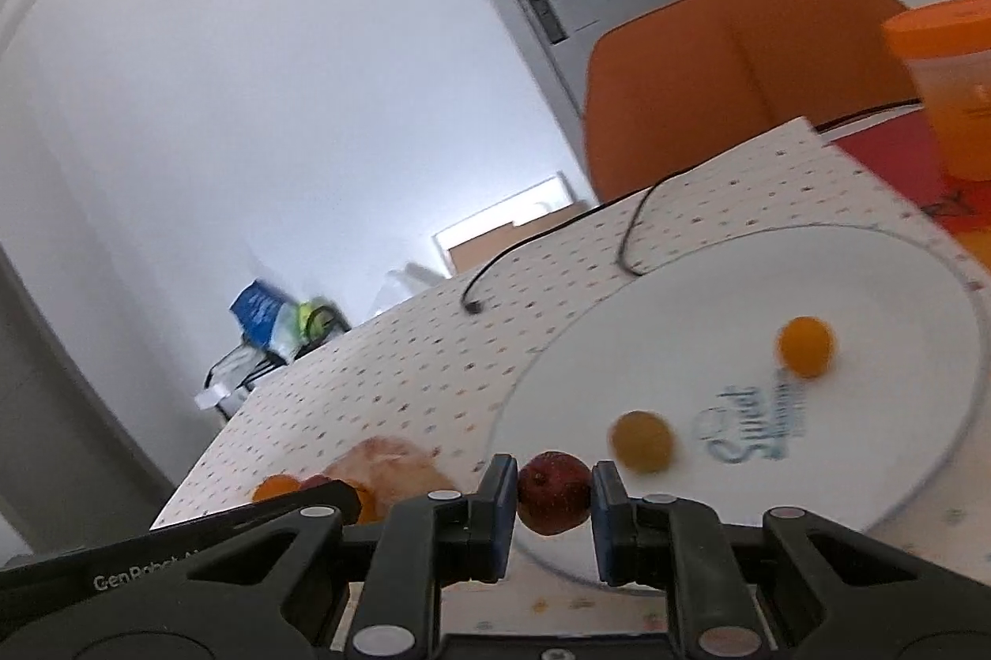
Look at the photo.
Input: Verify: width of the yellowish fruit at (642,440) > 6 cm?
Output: no
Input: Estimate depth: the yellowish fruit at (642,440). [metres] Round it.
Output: ~0.23 m
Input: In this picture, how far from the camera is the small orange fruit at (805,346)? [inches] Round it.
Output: ~9 in
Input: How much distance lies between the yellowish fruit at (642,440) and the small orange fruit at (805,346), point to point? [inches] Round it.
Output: ~3 in
